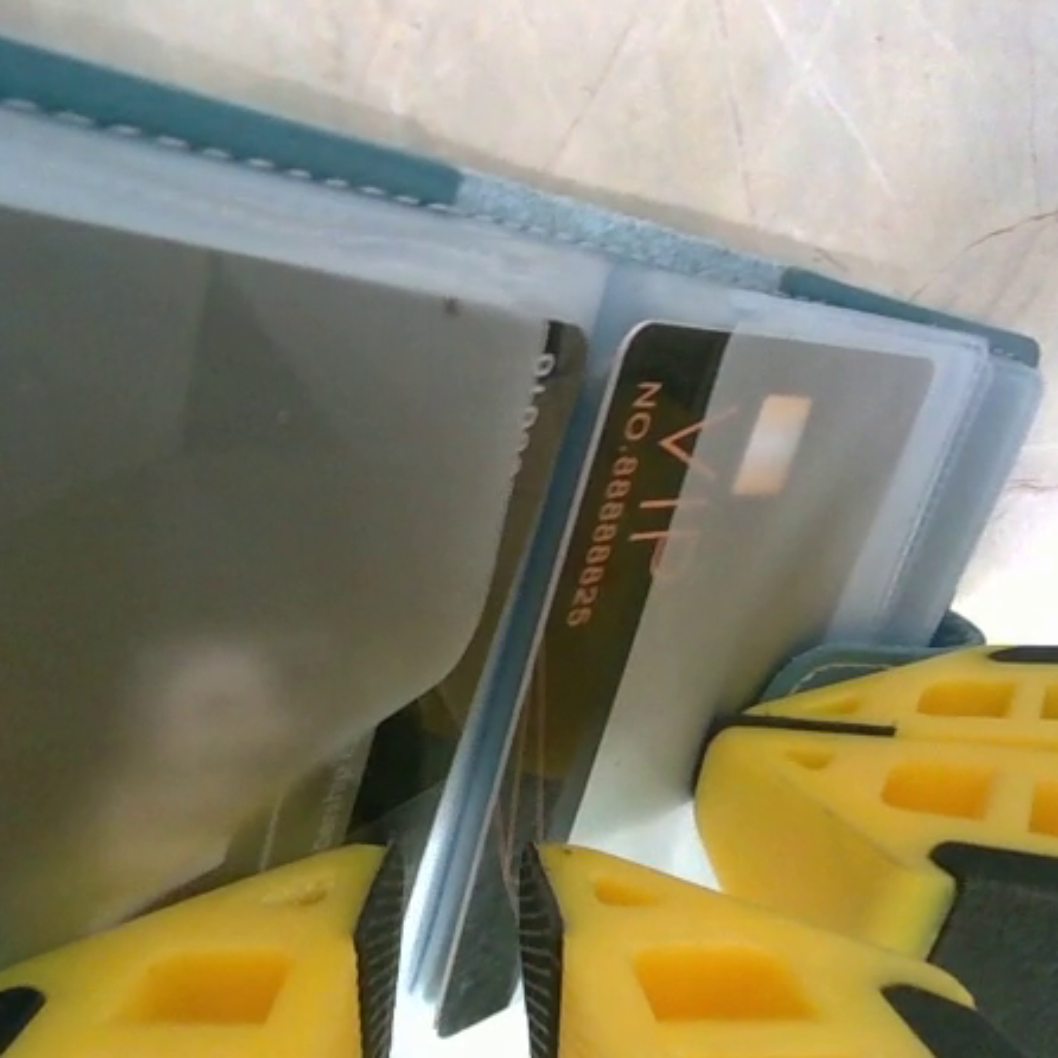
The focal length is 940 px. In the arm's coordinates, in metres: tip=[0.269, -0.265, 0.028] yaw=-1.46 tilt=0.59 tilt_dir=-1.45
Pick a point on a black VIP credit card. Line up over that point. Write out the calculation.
Black VIP credit card: pixel (703, 563)
Spot straight below the gripper: (445, 876)
Gap right in the picture: about 0.031 m
Gap up in the picture: about 0.028 m
Picture right, in the arm's axes = (cos(yaw), sin(yaw)) = (cos(-1.46), sin(-1.46)) = (0.111, -0.994)
Picture up, in the arm's axes = (-sin(yaw), cos(yaw)) = (0.994, 0.111)
Move = gap right * picture right + gap up * picture up = 0.031 * (0.111, -0.994) + 0.028 * (0.994, 0.111) = (0.031, -0.028) m
New position = tip + move = (0.269, -0.265) + (0.031, -0.028) = (0.300, -0.293) m
Distance to move = sqrt(0.031^2 + (-0.028)^2) = 0.042 m
Lined up already (within 0.02 m)? 0.042 >= 0.02, so no
